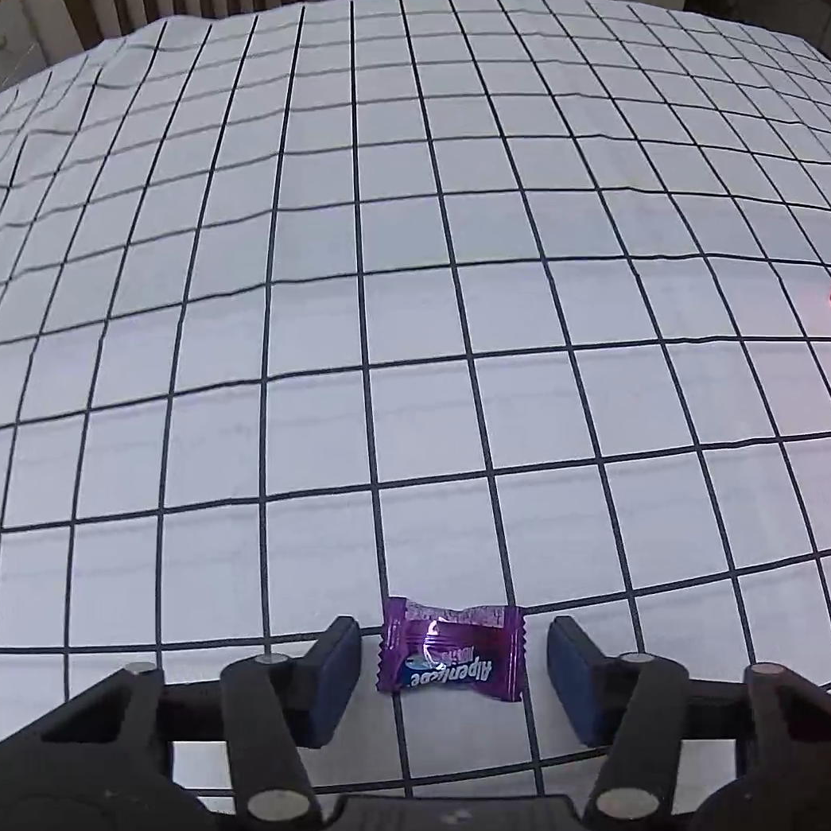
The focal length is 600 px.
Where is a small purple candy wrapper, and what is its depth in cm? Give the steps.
Location: (475, 648)
Opposite edges: (381, 643), (524, 654)
Size in pixels = √((524 - 381)² + (654 - 643)²) = 143 px
Real size ≈ 4.0 cm
Distance from the camera = focal length · real size / size in pixels = 600 · 4.0 / 143 = 16.8 cm
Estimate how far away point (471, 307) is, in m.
0.22
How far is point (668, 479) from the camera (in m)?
0.19
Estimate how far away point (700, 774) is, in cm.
15.1
